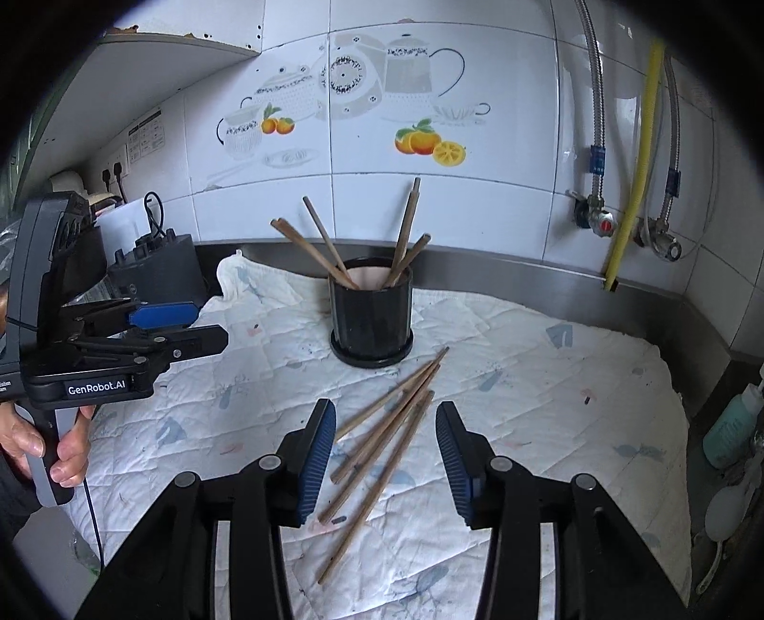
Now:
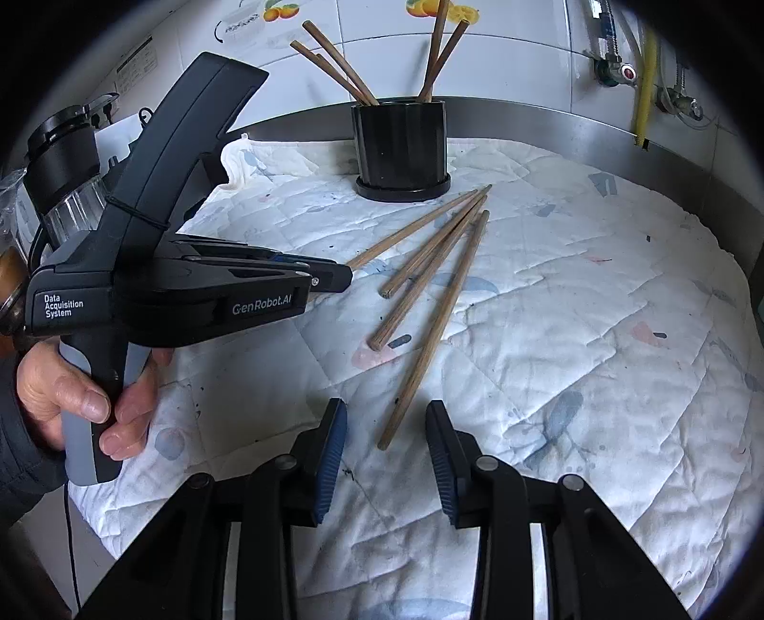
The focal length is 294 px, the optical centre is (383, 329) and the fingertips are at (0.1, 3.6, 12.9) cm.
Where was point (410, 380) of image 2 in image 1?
[341, 546]
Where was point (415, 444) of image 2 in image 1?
[337, 583]
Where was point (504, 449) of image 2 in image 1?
[389, 592]
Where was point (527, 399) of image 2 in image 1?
[410, 567]
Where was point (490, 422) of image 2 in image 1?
[384, 577]
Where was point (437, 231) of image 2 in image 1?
[385, 414]
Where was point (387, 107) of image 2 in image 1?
[356, 291]
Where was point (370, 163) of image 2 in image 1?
[341, 330]
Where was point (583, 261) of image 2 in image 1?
[502, 447]
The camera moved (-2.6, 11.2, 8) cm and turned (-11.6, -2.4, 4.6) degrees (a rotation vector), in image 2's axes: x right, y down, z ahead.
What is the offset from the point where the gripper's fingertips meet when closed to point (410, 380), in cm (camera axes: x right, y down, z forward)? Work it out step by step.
Same point in image 1: (341, 546)
Lens distortion: too large to triangulate
Estimated depth ≈ 13.7 cm
Right of the camera = (x - centre x) * depth / focal length = (410 - 383) * 13.7 / 294 = 1.3 cm
Down from the camera = (y - centre y) * depth / focal length = (380 - 329) * 13.7 / 294 = 2.4 cm
From the fingertips = (right, down, depth) - fingertips = (1.3, 2.4, 13.7) - (0.1, 3.6, 12.9) = (1.2, -1.2, 0.8) cm
Would closing now pinch that exact spot? maybe
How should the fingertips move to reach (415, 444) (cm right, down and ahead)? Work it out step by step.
Same point in image 1: (337, 583)
Lens distortion: too large to triangulate
Estimated depth ≈ 11.6 cm
Right of the camera ≈ 1.3 cm
Down from the camera ≈ 4.8 cm
From the fingertips = (right, down, depth) - fingertips = (1.3, 4.8, 11.6) - (0.1, 3.6, 12.9) = (1.2, 1.2, -1.3) cm
Would closing now pinch that exact spot? yes
